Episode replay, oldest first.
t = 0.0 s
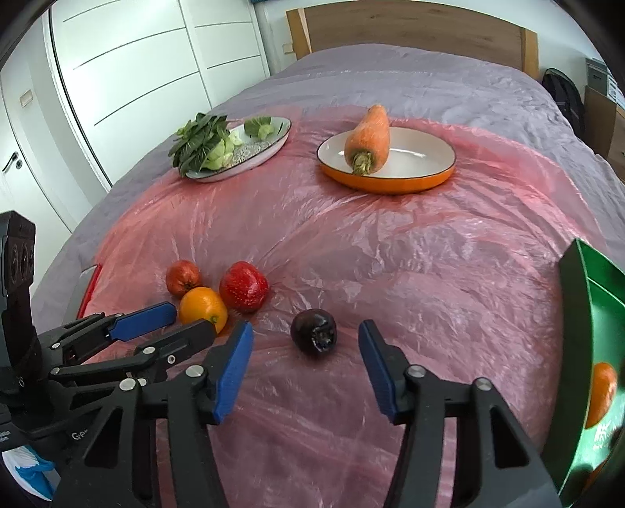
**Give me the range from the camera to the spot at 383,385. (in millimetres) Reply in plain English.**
It's about 76mm away.

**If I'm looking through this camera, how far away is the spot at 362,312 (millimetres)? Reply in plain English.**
139mm.

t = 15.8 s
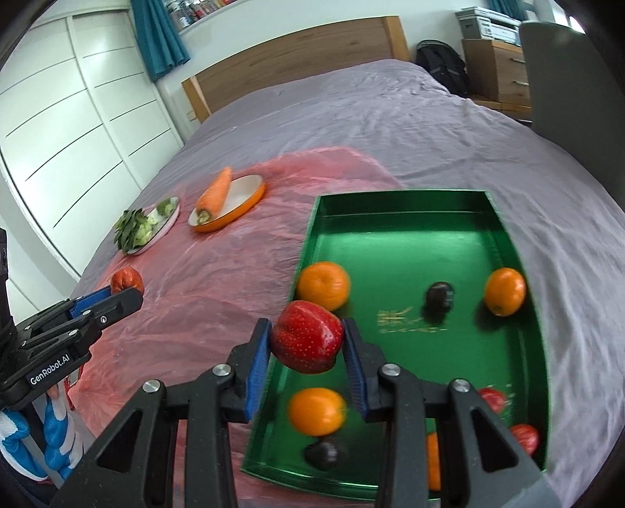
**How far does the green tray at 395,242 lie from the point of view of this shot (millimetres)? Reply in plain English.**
Looks like 252mm.

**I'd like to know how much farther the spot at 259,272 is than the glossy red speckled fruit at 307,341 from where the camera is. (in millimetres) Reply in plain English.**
Roughly 177mm.

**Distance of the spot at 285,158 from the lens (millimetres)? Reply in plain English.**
It's roughly 434mm from the lens.

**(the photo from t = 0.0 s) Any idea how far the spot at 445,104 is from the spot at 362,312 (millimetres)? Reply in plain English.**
That's roughly 547mm.

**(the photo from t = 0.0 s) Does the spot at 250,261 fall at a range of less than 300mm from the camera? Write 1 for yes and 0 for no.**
1

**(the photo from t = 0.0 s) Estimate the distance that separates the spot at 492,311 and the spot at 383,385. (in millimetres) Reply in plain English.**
Estimated: 101mm.

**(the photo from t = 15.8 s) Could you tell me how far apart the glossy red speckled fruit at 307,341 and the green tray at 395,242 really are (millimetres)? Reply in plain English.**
approx 191mm

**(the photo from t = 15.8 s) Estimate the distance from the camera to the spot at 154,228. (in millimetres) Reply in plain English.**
Maybe 544mm.

